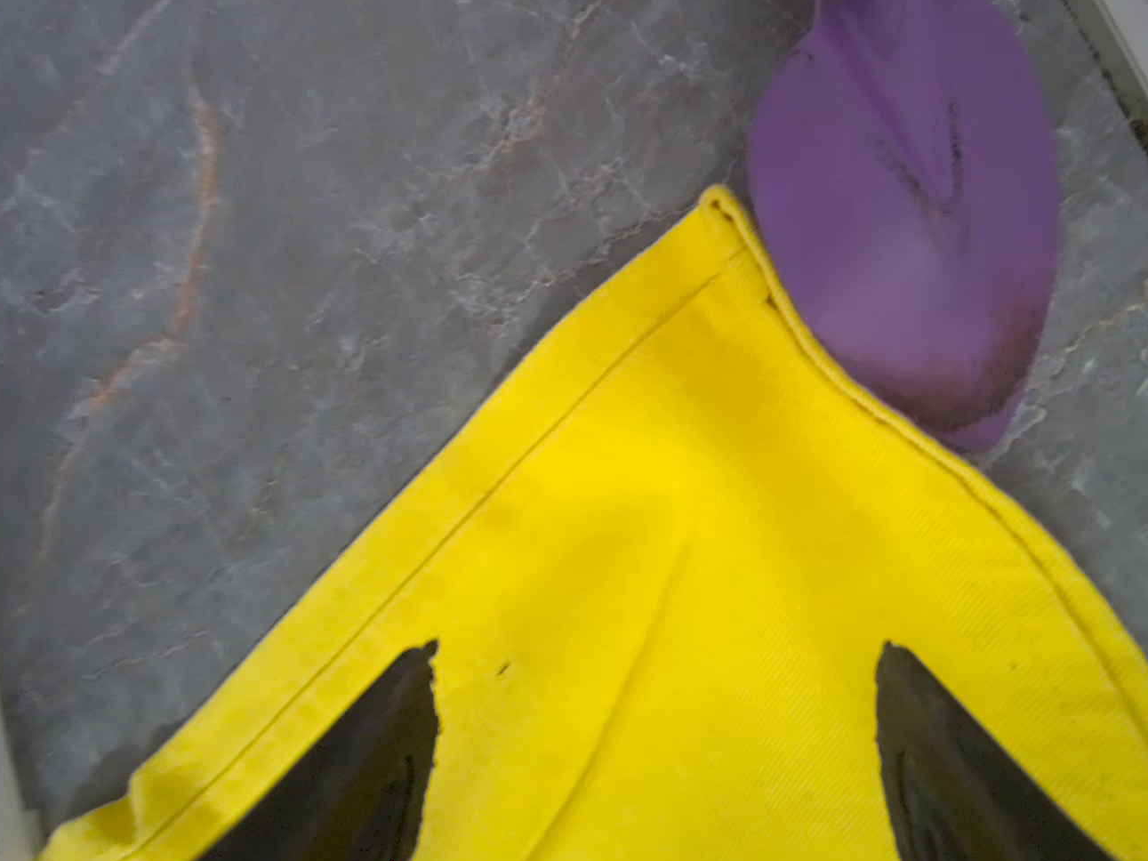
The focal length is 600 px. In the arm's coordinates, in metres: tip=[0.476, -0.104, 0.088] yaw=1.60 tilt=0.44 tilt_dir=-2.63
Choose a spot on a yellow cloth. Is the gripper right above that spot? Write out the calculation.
Yellow cloth: pixel (676, 532)
Going straight down, the gripper lands at: (702, 527)
Offset right in the picture ≈ -0.007 m
Offset up in the picture ≈ -0.002 m
Picture right, in the arm's axes = (cos(yaw), sin(yaw)) = (cos(1.60), sin(1.60)) = (-0.029, 1.000)
Picture up, in the arm's axes = (-sin(yaw), cos(yaw)) = (-1.000, -0.029)
Move = offset right × picture right + offset up × picture up = -0.007 × (-0.029, 1.000) + (-0.002) × (-1.000, -0.029) = (0.002, -0.007) m
Target = tip + move = (0.476, -0.104) + (0.002, -0.007) = (0.478, -0.111) m
Distance to move = √(0.002² + (-0.007)²) = 0.007 m
Lined up (within 0.02 m)? 0.007 < 0.02, so yes
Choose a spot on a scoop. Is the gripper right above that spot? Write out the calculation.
Scoop: pixel (902, 132)
Going straight down, the gripper lands at: (702, 527)
Offset right in the picture ≈ 0.044 m
Offset up in the picture ≈ 0.092 m
Picture right, in the arm's axes = (cos(yaw), sin(yaw)) = (cos(1.60), sin(1.60)) = (-0.029, 1.000)
Picture up, in the arm's axes = (-sin(yaw), cos(yaw)) = (-1.000, -0.029)
Move = offset right × picture right + offset up × picture up = 0.044 × (-0.029, 1.000) + 0.092 × (-1.000, -0.029) = (-0.093, 0.041) m
Target = tip + move = (0.476, -0.104) + (-0.093, 0.041) = (0.383, -0.063) m
Distance to move = √((-0.093)² + 0.041²) = 0.102 m
Lined up (within 0.02 m)? 0.102 ≥ 0.02, so no
